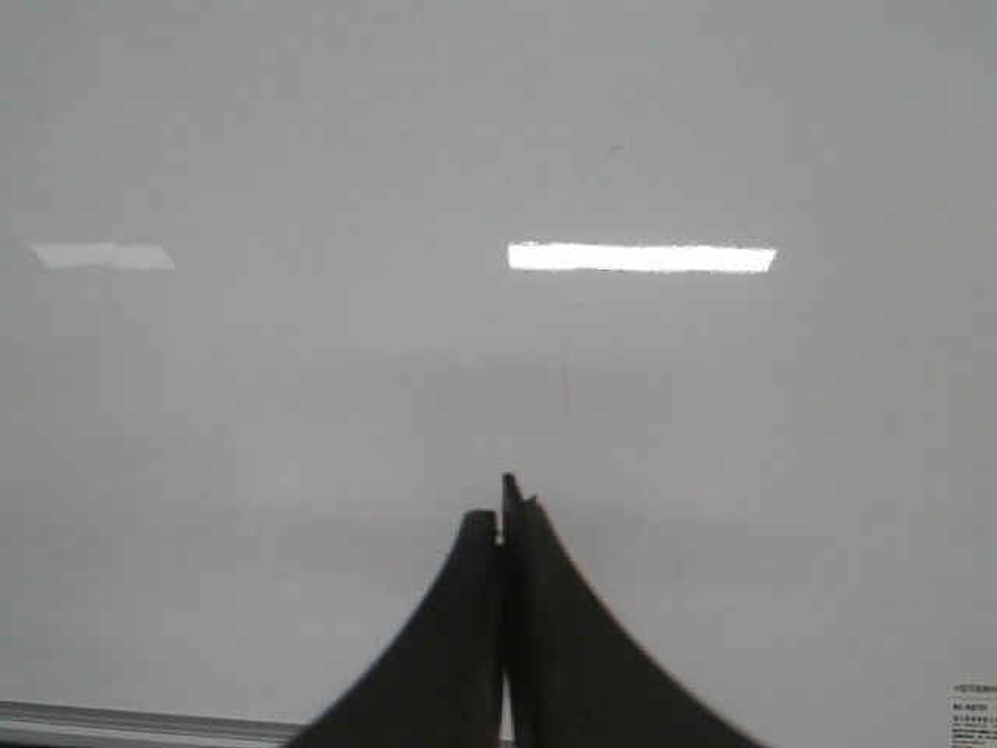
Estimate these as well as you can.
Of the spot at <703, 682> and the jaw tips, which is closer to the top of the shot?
the jaw tips
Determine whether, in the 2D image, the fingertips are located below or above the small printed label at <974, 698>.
above
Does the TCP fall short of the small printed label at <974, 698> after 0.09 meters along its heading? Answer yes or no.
yes
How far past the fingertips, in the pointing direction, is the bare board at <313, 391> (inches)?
about 8.1 inches
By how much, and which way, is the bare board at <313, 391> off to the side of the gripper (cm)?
left: 8.2 centimeters
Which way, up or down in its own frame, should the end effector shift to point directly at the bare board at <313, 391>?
down
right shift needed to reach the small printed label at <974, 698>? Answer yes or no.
yes
